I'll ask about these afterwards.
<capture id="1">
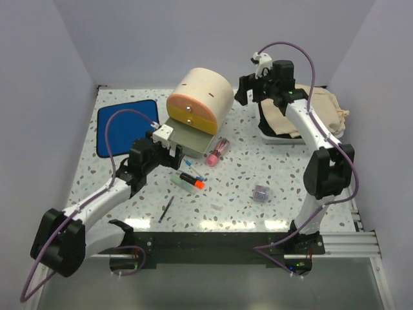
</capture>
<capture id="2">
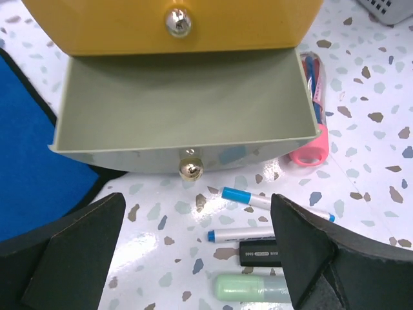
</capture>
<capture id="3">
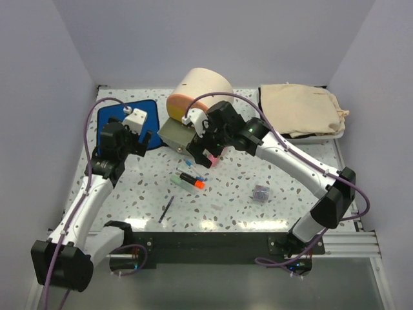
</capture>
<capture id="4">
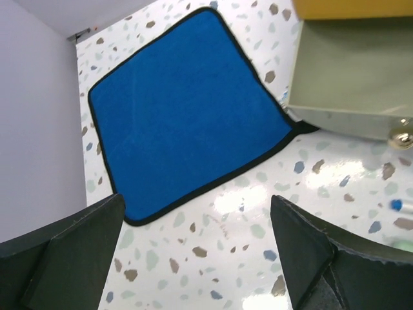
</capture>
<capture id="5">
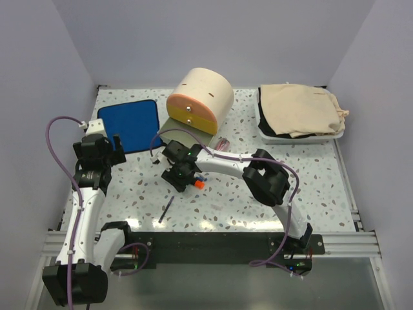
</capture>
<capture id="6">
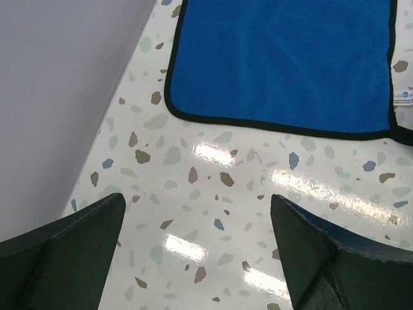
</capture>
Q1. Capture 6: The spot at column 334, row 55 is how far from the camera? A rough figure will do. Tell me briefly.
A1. Approximately 319 mm.

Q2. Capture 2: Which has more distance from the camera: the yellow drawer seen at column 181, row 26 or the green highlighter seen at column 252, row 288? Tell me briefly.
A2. The green highlighter is further away.

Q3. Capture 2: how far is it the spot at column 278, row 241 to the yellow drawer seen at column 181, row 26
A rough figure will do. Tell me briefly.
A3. The distance is about 165 mm.

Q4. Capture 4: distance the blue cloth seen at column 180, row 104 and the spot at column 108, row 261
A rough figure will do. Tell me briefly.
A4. That's roughly 301 mm.

